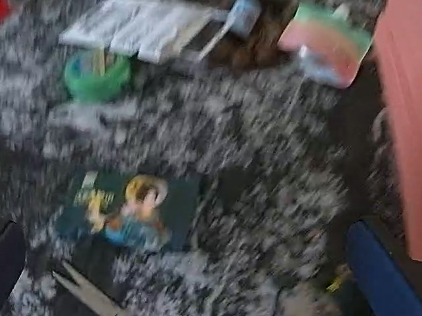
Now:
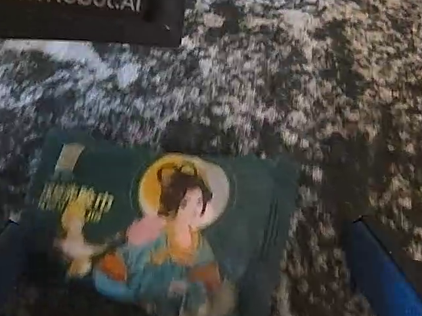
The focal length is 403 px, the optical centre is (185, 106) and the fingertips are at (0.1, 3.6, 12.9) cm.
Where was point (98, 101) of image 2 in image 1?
[104, 152]
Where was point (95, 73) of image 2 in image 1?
[102, 138]
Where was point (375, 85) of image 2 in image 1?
[253, 138]
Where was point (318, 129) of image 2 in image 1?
[218, 162]
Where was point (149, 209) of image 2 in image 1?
[130, 199]
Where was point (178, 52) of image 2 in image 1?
[147, 125]
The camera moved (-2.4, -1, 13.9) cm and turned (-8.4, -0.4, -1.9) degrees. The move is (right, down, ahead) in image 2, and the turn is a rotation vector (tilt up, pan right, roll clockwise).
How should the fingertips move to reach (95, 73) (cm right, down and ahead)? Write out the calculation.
In image 1: (102, 138)
Lens distortion: too large to triangulate
Estimated depth ≈ 15.8 cm
Right of the camera = (x - centre x) · depth / focal length = (95 - 185) · 15.8 / 403 = -3.5 cm
Down from the camera = (y - centre y) · depth / focal length = (73 - 106) · 15.8 / 403 = -1.3 cm
From the fingertips = (right, down, depth) - fingertips = (-3.5, -1.3, 15.8) - (0.1, 3.6, 12.9) = (-3.6, -4.9, 2.9) cm
Between the fingers? no
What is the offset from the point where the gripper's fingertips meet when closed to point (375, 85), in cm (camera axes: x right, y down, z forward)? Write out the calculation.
In image 1: (253, 138)
Lens distortion: too large to triangulate
Estimated depth ≈ 14.5 cm
Right of the camera ≈ 7.4 cm
Down from the camera ≈ -0.8 cm
From the fingertips = (right, down, depth) - fingertips = (7.4, -0.8, 14.5) - (0.1, 3.6, 12.9) = (7.3, -4.4, 1.6) cm
Between the fingers? no
